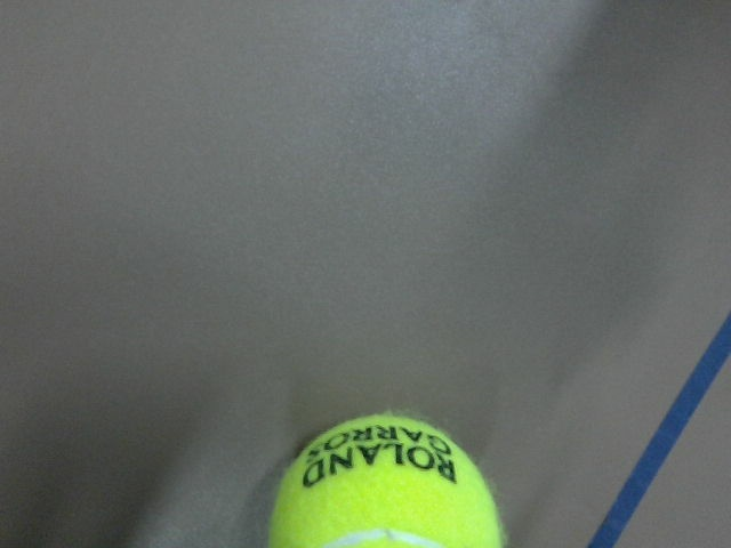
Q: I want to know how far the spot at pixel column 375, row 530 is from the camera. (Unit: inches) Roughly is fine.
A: Roughly 5in
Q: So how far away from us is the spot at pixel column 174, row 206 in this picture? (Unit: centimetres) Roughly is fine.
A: Roughly 18cm
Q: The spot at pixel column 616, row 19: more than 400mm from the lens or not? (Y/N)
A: N
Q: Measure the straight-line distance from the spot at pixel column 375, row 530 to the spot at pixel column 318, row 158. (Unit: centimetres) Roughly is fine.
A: Roughly 12cm
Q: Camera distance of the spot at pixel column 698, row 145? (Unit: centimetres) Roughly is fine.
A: Roughly 20cm
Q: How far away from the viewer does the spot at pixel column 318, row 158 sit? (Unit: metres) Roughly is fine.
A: Roughly 0.18m
